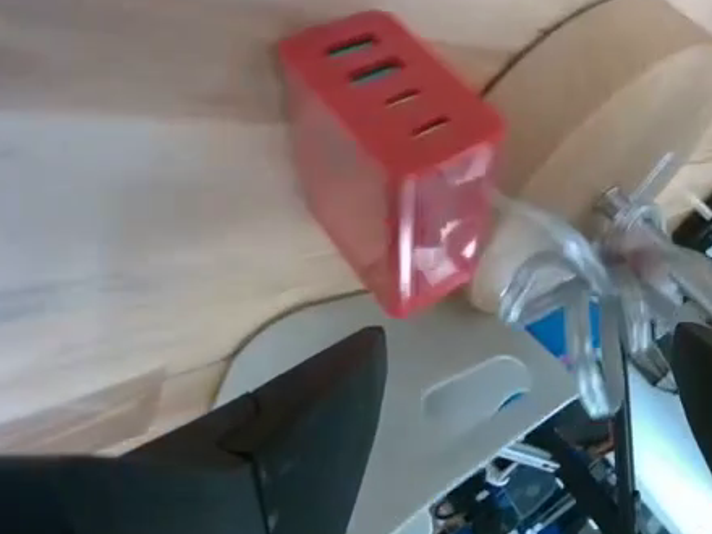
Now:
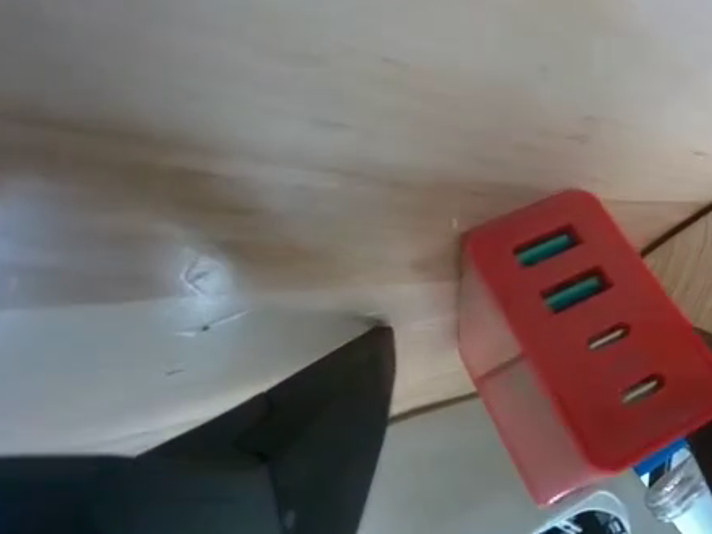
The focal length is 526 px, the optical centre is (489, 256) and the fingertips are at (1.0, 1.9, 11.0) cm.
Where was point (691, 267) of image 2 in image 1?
[514, 109]
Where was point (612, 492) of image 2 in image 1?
[516, 357]
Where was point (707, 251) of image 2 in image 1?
[523, 92]
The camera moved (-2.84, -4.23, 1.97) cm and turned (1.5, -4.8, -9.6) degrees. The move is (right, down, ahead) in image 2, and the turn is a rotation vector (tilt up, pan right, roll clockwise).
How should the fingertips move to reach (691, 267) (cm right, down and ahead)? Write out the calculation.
Match in image 1: (514, 109)
Lens distortion: small
Corrected for the turn = (514, 109) rotated by (-1.5, 4.8, 9.6) degrees = (581, 132)
Shift in y = 132 - 267 = -135 px
Pixels from centre = 132 - 256 = -124 px
Depth = (focal length * move down - pixels from centre * move ahead) / shift = (526 * (-4.23) - (-124) * 1.97) / (-135) = (-2224.98 - (-244.28)) / (-135) = -1980.7 / (-135) = 14.7 cm
Right of the camera = (x - centre x) * depth / focal length = (691 - 489) * 14.7 / 526 = 5.6 cm
Down from the camera = (y - centre y) * depth / focal length = (267 - 256) * 14.7 / 526 = 0.3 cm
From the fingertips = (right, down, depth) - fingertips = (5.6, 0.3, 14.7) - (1.0, 1.9, 11.0) = (4.6, -1.6, 3.7) cm
Is that point where the fingertips would close? no
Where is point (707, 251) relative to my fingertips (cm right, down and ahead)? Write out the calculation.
Match in image 1: (523, 92)
Lens distortion: small
Corrected for the turn = (523, 92) rotated by (-1.5, 4.8, 9.6) degrees = (593, 117)
Shift in y = 117 - 251 = -134 px
Pixels from centre = 117 - 256 = -139 px
Depth = (focal length * move down - pixels from centre * move ahead) / shift = (526 * (-4.23) - (-139) * 1.97) / (-134) = (-2224.98 - (-273.83)) / (-134) = -1951.15 / (-134) = 14.6 cm
Right of the camera = (x - centre x) * depth / focal length = (707 - 489) * 14.6 / 526 = 6.1 cm
Down from the camera = (y - centre y) * depth / focal length = (251 - 256) * 14.6 / 526 = -0.1 cm
From the fingertips = (right, down, depth) - fingertips = (6.1, -0.1, 14.6) - (1.0, 1.9, 11.0) = (5.1, -2.0, 3.6) cm
Is that point where the fingertips would close? no
